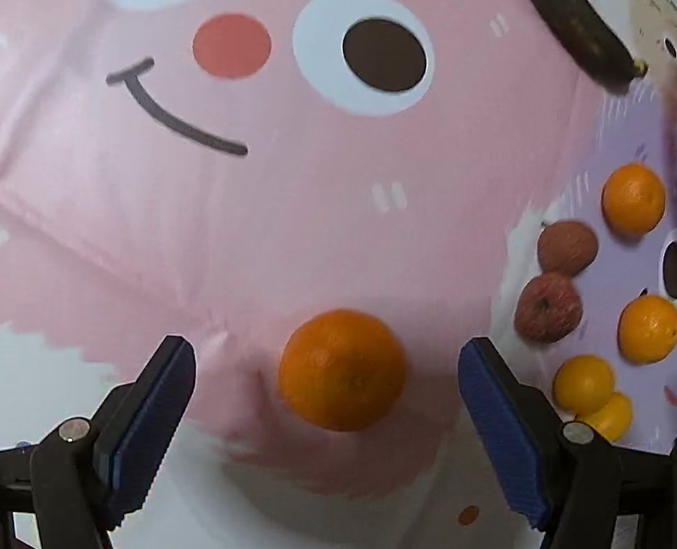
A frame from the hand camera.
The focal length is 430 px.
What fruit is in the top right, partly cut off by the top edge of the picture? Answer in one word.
Banana
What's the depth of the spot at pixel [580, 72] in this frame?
21.4 cm
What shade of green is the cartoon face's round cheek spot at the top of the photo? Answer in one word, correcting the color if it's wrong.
Red
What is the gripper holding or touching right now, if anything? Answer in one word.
Nothing
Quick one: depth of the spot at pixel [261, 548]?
16.8 cm
